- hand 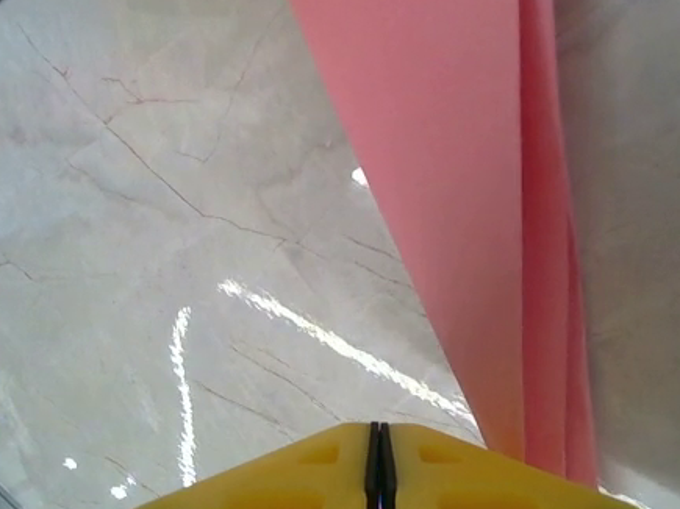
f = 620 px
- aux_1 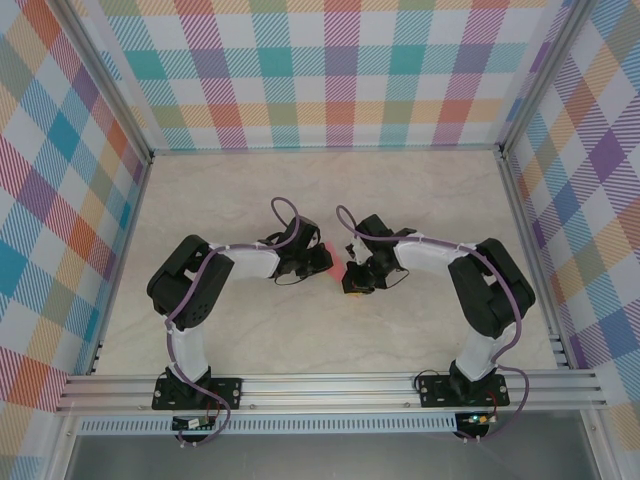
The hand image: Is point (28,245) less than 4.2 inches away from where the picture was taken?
No
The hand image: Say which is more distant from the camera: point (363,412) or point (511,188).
Point (363,412)
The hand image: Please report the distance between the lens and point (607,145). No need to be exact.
3 inches
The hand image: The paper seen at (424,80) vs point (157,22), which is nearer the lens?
The paper seen at (424,80)
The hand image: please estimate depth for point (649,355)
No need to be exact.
3 inches
